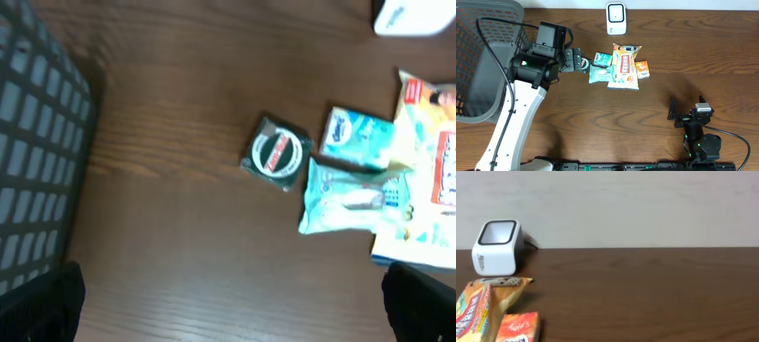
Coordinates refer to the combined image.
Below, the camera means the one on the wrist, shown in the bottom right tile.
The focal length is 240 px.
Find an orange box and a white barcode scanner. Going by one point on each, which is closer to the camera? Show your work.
Orange box: at (515, 337), depth: about 30.5 cm
White barcode scanner: at (496, 246), depth: about 48.3 cm
Comparison: 30.5 < 48.3
Closer to the camera: orange box
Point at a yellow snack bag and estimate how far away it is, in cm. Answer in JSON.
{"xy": [457, 332], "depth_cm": 30.9}
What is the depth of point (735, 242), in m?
0.586
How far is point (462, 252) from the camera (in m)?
0.623
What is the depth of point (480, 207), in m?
0.582
